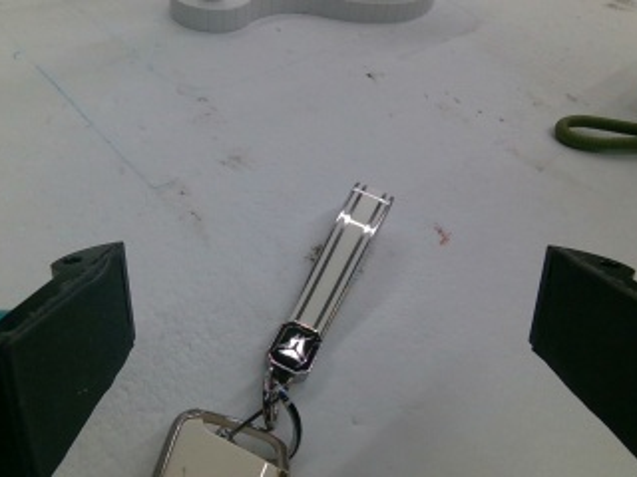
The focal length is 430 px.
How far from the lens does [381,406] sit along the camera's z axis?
153mm

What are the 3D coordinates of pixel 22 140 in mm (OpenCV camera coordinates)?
(-147, -49, 204)

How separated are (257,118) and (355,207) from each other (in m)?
0.09

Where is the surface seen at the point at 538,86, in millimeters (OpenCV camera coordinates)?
(160, -112, 326)

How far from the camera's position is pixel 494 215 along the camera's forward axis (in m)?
0.23

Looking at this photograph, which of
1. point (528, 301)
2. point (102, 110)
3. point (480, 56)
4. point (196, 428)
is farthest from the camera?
point (480, 56)

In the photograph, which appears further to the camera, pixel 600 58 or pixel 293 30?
pixel 600 58

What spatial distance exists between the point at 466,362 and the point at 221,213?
120mm

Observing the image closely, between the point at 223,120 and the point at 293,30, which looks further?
the point at 293,30

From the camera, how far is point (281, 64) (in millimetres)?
287

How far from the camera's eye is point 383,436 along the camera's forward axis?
0.15m

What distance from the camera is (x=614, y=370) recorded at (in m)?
0.08

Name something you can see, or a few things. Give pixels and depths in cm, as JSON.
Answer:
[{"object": "shiny silver key fob", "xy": [335, 277], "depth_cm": 17.4}]

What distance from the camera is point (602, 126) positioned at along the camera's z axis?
0.29 metres

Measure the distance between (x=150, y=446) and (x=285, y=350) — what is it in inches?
2.06

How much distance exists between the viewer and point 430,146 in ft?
0.84

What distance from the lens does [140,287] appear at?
165mm

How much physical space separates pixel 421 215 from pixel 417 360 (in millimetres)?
78
